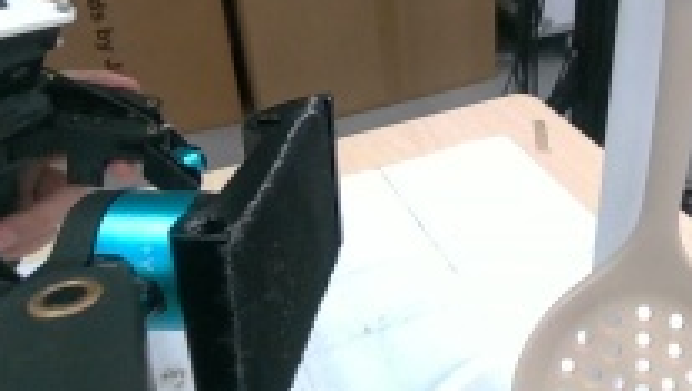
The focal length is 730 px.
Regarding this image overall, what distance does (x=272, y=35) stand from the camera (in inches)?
78.24

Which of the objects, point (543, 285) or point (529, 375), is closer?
point (529, 375)

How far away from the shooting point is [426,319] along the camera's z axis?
519mm

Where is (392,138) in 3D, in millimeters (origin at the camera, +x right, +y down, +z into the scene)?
(50, -59, 754)

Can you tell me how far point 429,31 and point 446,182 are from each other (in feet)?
5.038

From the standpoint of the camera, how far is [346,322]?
1.728 ft

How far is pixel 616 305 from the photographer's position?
10.83 inches

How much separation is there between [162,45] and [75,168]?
5.512 ft

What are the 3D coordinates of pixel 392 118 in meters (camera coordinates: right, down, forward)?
(0.141, -0.226, 2.129)

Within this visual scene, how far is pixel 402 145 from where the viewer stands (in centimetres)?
73.6

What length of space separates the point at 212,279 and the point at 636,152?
21.6 centimetres

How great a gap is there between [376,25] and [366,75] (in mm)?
155

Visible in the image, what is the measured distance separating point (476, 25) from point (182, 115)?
887 millimetres

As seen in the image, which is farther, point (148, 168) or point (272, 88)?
point (272, 88)

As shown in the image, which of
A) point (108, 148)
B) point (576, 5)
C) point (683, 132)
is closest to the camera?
point (683, 132)

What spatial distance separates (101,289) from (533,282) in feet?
1.611

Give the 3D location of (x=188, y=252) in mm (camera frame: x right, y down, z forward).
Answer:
(-15, 5, 74)

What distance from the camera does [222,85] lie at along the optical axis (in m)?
2.104

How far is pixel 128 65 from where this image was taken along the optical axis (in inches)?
78.63

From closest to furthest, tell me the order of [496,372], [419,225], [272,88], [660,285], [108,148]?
1. [660,285]
2. [108,148]
3. [496,372]
4. [419,225]
5. [272,88]

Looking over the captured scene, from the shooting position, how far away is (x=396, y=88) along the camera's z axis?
217.9 centimetres

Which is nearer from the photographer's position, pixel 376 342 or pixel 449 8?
pixel 376 342

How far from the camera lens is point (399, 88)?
7.156ft
